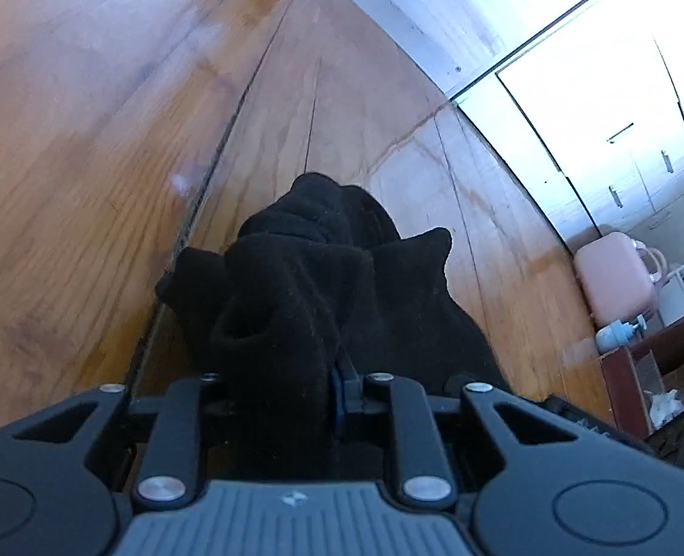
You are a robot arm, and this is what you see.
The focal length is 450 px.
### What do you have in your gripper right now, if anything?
A bunched-up piece of black fabric is between the gripper's jaws.

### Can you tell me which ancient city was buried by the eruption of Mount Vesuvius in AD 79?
Pompeii

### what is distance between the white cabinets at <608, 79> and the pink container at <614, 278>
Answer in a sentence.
The pink container at <614, 278> lies at a distance from the white cabinets at <608, 79> of about 59.2cm.

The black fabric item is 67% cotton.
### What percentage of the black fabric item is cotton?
The black fabric item is 67% cotton.

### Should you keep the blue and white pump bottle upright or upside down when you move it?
Upright

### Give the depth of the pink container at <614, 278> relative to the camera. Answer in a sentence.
The pink container at <614, 278> has a depth from the camera of 122.6cm.

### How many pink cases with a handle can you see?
One

